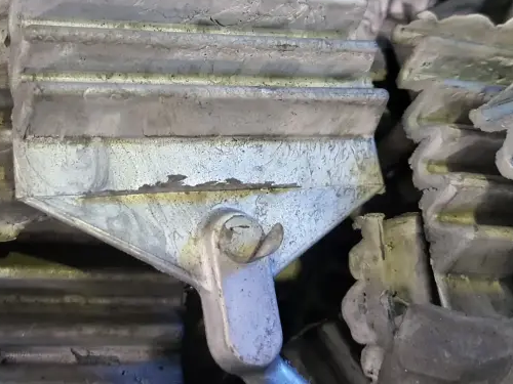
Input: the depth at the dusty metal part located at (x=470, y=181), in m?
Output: about 0.332 m
